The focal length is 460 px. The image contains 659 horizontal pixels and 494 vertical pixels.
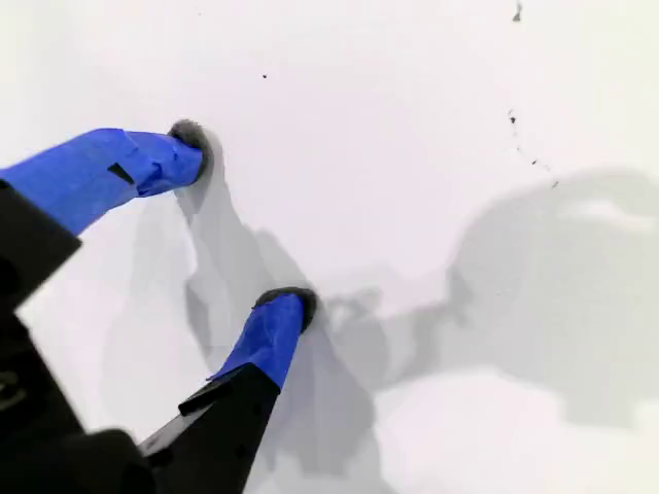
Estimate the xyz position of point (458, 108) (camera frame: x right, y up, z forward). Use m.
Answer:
(0.030, 0.033, 0.111)

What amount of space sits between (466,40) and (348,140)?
0.04 metres

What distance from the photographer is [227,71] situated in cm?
13.4

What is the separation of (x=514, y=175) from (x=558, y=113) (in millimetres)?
16

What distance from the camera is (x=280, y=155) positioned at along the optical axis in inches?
5.25

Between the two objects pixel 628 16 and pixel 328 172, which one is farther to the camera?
pixel 328 172

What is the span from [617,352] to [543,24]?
0.252 ft

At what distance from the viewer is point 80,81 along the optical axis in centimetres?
16.0

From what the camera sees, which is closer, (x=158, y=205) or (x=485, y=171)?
(x=485, y=171)

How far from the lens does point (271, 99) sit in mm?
131

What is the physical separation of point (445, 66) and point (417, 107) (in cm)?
1.1

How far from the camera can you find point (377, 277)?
130 millimetres

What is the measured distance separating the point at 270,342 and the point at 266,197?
0.05m

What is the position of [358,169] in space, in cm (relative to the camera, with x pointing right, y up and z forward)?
(0.7, 2.1, 12.5)

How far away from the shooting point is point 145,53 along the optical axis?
0.14m

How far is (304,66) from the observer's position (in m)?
0.12

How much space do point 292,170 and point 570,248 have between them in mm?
74

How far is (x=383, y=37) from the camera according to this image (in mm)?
115

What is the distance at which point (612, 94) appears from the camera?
9.8 centimetres

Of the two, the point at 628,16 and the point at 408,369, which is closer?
the point at 628,16

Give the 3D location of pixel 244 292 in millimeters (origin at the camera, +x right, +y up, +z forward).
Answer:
(-29, -15, 151)
